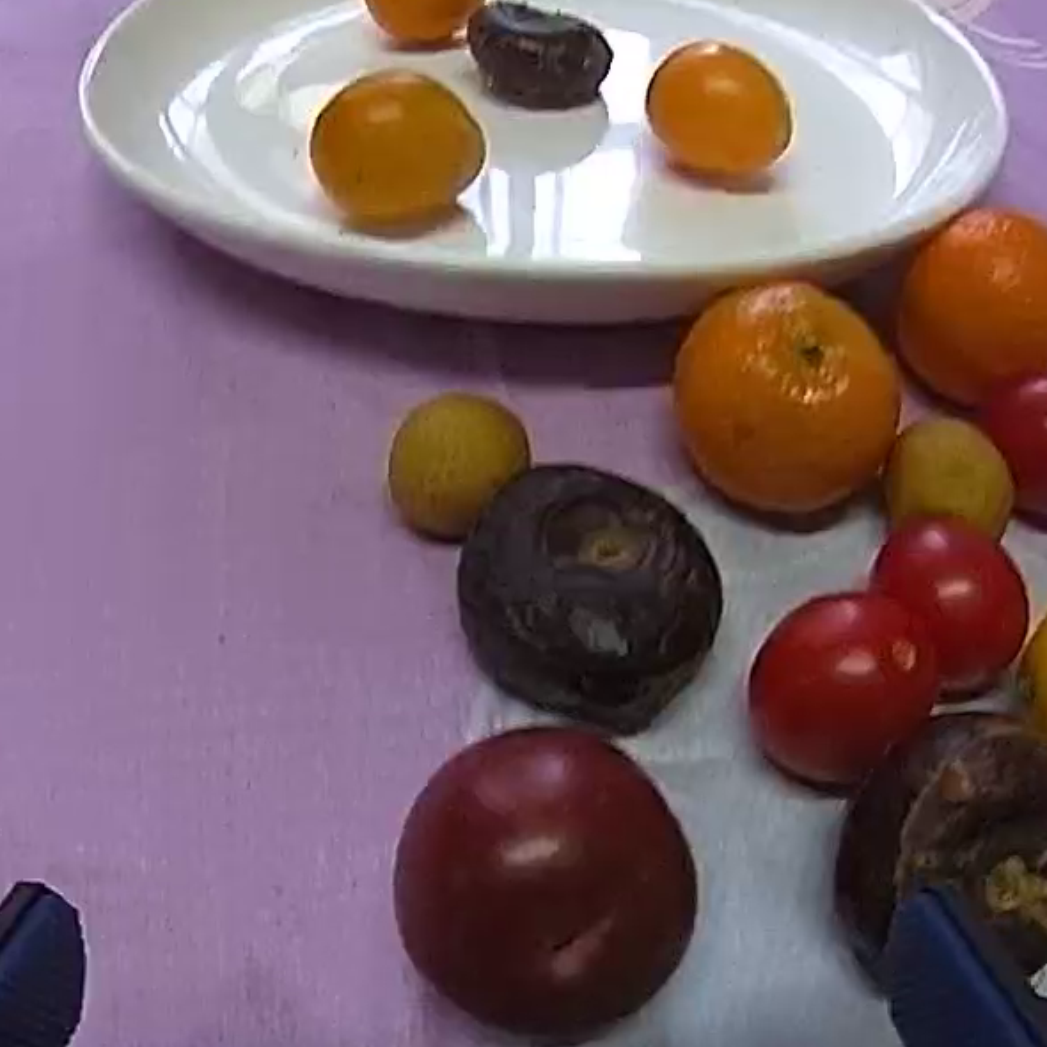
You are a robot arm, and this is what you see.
Operator: If the image is cropped to the columns between its left edge and the orange fruit seen at x=788, y=394's center, is the dark brown round fruit seen at x=543, y=882's center inside the crop?
Robot: yes
Operator: Pushing the dark brown round fruit seen at x=543, y=882 over toward the orange fruit seen at x=788, y=394: left or right, camera view?
Robot: right
Operator: Switching sharp focus from the orange fruit seen at x=788, y=394 to the dark brown round fruit seen at x=543, y=882, should the focus distance move farther or nearer?
Robot: nearer
Operator: If a depth map placed the dark brown round fruit seen at x=543, y=882 at the distance where the orange fruit seen at x=788, y=394 really is, would the mapped distance for the dark brown round fruit seen at x=543, y=882 be too high or too low?
Robot: too high
Operator: If the image were mistakenly rotated 180 degrees, which side of centre would the white plate seen at x=208, y=82 land on, left or right?
Robot: right
